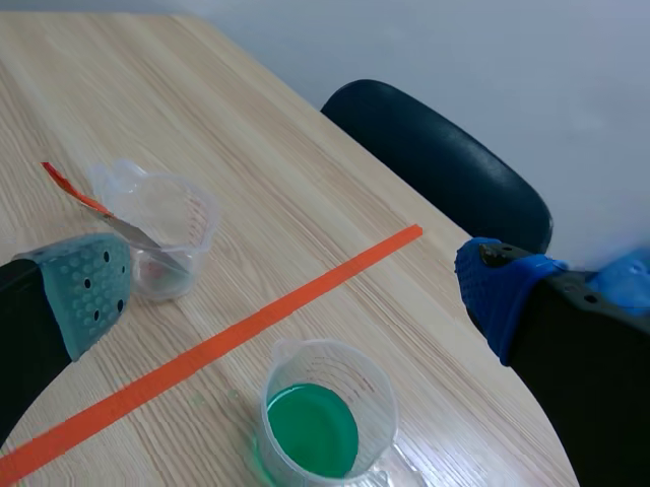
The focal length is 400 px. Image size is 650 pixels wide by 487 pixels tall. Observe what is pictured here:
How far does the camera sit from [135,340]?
0.335 m

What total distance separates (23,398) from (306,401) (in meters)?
0.253

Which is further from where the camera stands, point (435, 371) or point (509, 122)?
point (509, 122)

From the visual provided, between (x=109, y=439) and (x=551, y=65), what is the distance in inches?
44.76

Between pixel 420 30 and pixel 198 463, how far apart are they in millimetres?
911

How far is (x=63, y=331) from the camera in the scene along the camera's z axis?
87mm

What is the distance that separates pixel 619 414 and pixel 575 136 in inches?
50.79

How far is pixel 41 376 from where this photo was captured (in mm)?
83

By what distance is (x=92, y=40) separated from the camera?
627 mm

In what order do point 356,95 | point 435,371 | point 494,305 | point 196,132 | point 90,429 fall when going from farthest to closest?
1. point 356,95
2. point 196,132
3. point 435,371
4. point 90,429
5. point 494,305

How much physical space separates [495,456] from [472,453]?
2.3 centimetres

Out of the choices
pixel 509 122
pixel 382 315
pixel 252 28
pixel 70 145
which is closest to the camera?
pixel 382 315

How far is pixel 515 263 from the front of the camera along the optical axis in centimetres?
9.0

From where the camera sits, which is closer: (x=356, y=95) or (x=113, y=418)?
(x=113, y=418)

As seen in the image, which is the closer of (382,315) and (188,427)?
(188,427)

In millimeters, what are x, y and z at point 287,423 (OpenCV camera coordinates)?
(-33, 138, 299)

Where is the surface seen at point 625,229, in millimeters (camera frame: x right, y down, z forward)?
(1099, -44, 1468)

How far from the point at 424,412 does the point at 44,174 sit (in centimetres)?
46.2

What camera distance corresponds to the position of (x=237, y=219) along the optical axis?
1.517ft

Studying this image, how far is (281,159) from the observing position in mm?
564

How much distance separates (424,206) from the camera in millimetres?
590

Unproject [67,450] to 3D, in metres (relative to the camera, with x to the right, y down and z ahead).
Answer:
(-0.182, 0.145, 0.271)

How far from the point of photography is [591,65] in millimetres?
973
